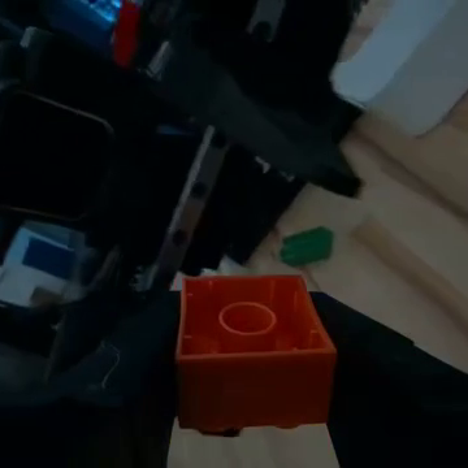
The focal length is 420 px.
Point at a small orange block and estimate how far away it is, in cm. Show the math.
Pixel: (256, 350)
Edge pixels: (176, 355), (335, 352)
Size in pixels = √((335 - 176)² + (355 - 352)²) = 159 px
Real size ≈ 3.1 cm
Depth = focal length × real size / size in pixels = 420 × 3.1 / 159 = 8.2 cm
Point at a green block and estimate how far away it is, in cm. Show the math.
Pixel: (308, 246)
Edge pixels: (280, 255), (333, 240)
Size in pixels = √((333 - 280)² + (255 - 240)²) = 55 px
Real size ≈ 6.5 cm
Depth = focal length × real size / size in pixels = 420 × 6.5 / 55 = 49.6 cm
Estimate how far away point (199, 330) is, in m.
0.09
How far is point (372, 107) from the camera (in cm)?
41.0
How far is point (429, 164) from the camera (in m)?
0.41
